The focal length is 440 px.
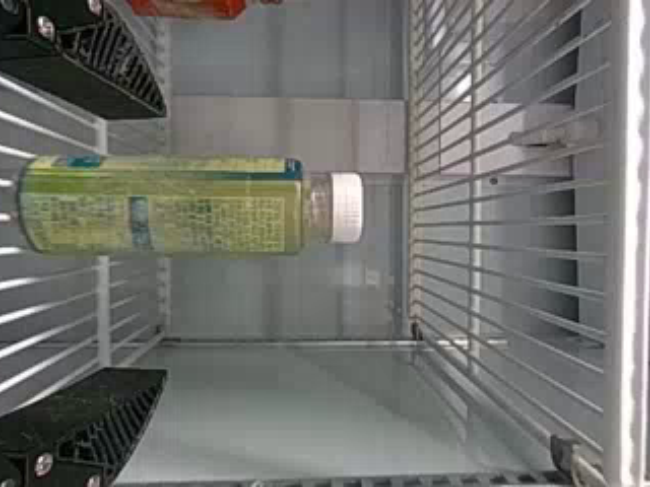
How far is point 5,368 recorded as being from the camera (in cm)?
39.4

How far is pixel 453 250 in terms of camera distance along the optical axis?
52.5 centimetres

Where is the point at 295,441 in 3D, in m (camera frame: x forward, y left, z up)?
(0.259, 0.017, -0.116)

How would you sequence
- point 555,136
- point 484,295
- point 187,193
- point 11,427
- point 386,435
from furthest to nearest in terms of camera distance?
point 555,136, point 484,295, point 386,435, point 187,193, point 11,427

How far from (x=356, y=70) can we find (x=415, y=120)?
0.09 meters

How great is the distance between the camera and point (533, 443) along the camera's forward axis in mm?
257

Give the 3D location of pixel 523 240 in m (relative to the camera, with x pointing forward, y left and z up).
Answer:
(0.527, -0.237, 0.004)

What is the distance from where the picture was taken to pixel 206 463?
23.4 centimetres

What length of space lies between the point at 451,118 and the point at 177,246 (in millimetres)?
356

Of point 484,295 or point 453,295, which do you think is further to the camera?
point 453,295

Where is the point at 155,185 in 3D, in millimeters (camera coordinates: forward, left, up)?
(225, 87, 30)

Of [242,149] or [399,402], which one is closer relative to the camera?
[399,402]

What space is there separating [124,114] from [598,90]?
48.9 cm

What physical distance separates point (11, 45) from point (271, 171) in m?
0.13

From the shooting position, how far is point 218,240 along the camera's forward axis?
0.765 feet

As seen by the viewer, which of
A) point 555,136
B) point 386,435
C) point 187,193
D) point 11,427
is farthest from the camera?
point 555,136

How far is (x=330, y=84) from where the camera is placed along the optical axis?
50.7cm

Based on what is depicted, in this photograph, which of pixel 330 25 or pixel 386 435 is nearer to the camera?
pixel 386 435

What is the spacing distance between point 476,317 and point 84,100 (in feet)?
0.91

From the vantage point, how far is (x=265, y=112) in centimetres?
49.2

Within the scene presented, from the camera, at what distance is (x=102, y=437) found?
124 mm

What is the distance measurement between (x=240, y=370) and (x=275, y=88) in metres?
0.31

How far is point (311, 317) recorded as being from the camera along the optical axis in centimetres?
52.2
